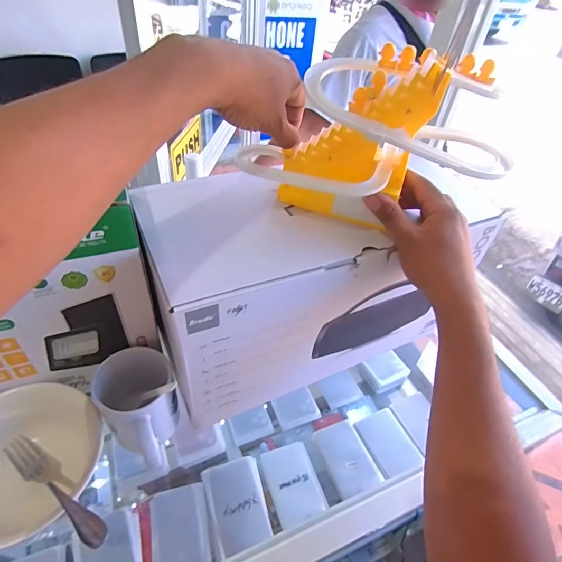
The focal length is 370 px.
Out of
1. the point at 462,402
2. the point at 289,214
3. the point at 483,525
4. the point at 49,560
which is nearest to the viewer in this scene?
the point at 483,525

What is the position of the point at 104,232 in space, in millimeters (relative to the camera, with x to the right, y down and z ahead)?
(-158, -44, 334)

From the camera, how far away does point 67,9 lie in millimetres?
2154

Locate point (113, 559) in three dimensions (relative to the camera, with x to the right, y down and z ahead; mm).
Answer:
(-246, 408, 550)

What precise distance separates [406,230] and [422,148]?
7.5 cm

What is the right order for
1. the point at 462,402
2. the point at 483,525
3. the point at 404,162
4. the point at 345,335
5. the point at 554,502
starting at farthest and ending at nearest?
1. the point at 554,502
2. the point at 345,335
3. the point at 404,162
4. the point at 462,402
5. the point at 483,525

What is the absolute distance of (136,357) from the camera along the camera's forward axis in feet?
1.407

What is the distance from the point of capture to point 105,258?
353 millimetres

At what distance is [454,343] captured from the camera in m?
0.340

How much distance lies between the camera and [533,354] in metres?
1.920

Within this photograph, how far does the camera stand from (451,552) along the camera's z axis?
0.968 feet

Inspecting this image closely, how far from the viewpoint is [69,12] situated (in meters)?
2.159

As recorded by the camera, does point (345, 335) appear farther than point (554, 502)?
No

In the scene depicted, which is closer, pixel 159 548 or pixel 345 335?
pixel 345 335

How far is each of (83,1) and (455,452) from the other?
9.295ft

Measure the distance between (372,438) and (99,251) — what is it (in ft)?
2.012

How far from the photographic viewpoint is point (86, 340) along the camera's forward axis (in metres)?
0.413

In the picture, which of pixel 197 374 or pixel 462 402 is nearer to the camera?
pixel 462 402

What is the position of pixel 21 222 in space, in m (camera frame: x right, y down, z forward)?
(-0.128, -0.029, 0.185)

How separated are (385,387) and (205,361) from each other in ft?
1.767

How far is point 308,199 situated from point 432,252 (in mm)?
153

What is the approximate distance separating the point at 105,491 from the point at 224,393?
0.578m

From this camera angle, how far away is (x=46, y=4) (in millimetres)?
2040
